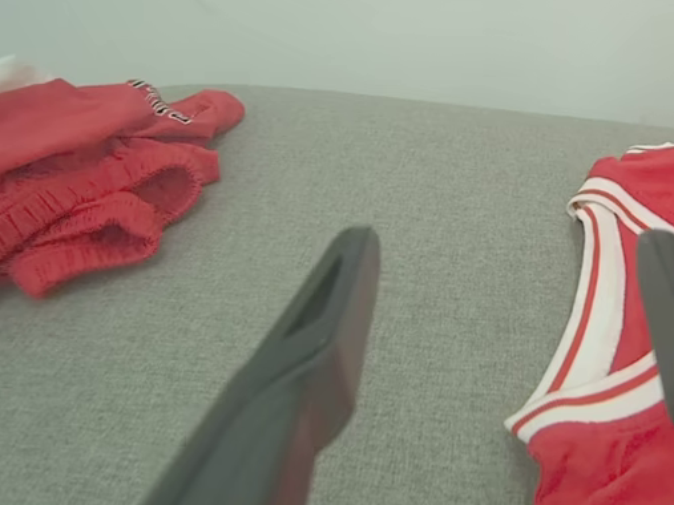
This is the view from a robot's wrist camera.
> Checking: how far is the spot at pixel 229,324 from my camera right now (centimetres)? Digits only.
28.0
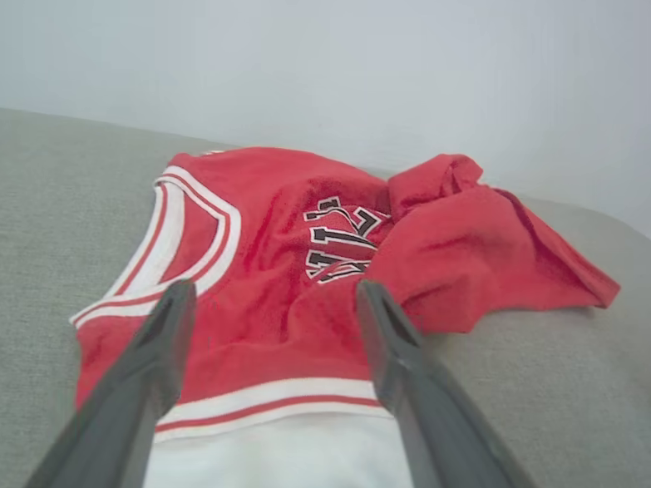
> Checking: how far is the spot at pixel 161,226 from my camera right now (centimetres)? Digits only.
25.8
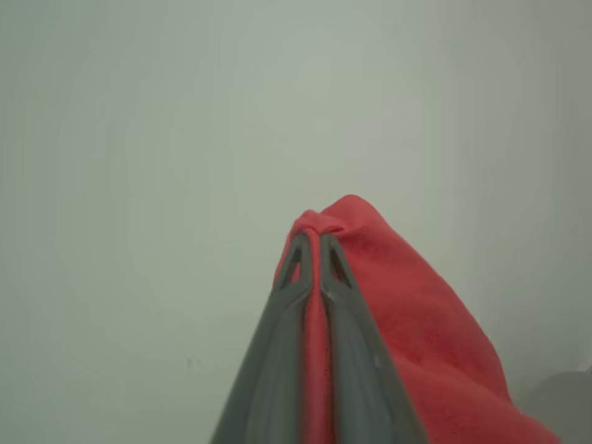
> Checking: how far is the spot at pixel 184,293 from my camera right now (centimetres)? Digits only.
41.8
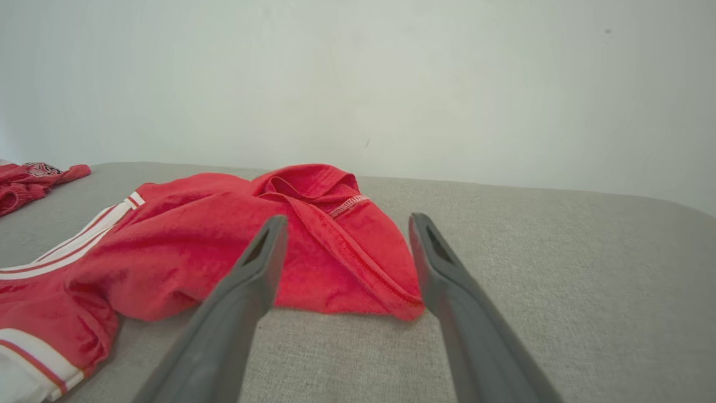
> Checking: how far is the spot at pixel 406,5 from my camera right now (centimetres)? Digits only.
51.9
